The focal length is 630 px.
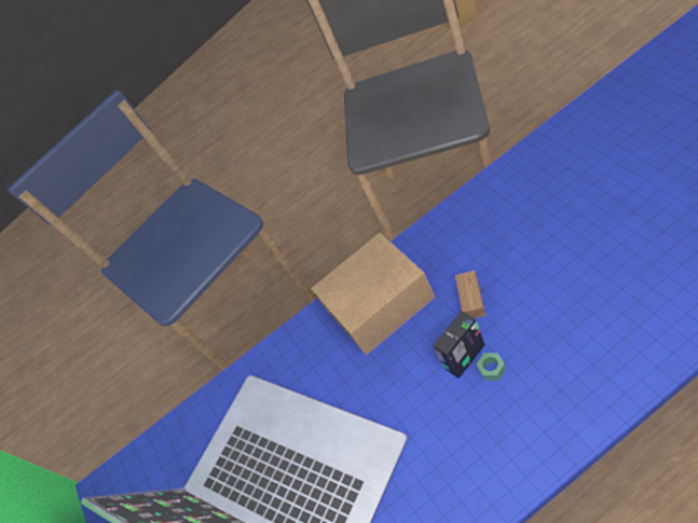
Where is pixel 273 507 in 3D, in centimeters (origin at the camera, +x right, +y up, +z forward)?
(-11.9, -38.7, 97.9)

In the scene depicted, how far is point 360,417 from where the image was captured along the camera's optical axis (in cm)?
101.5

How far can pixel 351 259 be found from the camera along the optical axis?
1.119 metres

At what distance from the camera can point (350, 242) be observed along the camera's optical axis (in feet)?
7.765

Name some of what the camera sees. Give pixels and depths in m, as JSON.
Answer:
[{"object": "laptop", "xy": [270, 497], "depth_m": 0.990}, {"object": "box", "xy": [460, 344], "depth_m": 0.954}, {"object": "block", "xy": [470, 294], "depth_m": 1.050}, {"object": "nut", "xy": [488, 360], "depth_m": 0.995}]

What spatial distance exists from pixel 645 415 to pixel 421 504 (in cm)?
35.0

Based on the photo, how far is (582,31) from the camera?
257.5 cm

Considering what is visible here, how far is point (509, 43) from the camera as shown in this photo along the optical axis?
268.9 cm

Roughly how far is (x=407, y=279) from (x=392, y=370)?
157 mm

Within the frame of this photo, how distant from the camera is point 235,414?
1.103 meters

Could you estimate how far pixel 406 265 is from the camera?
1.068 metres

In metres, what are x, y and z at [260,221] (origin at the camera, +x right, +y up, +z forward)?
(-0.270, 0.122, 1.926)

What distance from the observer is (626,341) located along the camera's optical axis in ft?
3.098

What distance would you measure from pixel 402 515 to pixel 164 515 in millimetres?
347

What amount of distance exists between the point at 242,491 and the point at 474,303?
1.606 ft
